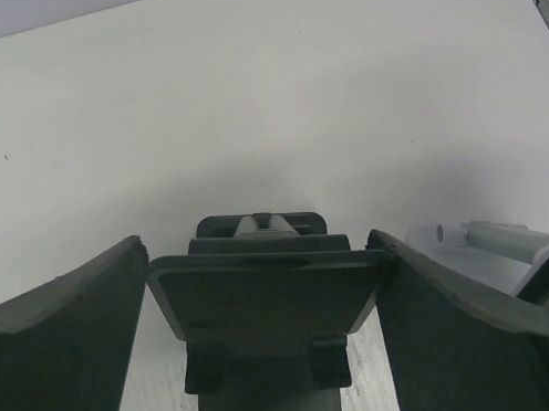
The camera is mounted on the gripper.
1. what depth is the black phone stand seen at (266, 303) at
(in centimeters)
Close to 12.9 cm.
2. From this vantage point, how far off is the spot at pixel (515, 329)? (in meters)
That's 0.070 m.
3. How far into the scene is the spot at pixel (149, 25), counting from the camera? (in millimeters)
Looks like 264 mm.
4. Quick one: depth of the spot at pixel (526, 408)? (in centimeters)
The camera is 6.5 cm from the spot at pixel (526, 408).
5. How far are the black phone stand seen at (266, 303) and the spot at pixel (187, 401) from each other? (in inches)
About 4.7 in.
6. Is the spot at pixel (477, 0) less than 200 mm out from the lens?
nope
